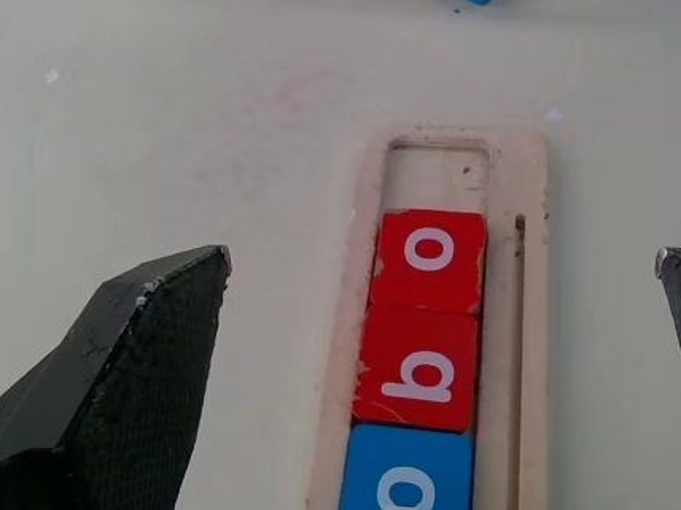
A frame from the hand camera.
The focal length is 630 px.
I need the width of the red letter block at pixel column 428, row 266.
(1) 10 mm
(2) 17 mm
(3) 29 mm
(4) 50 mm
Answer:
3
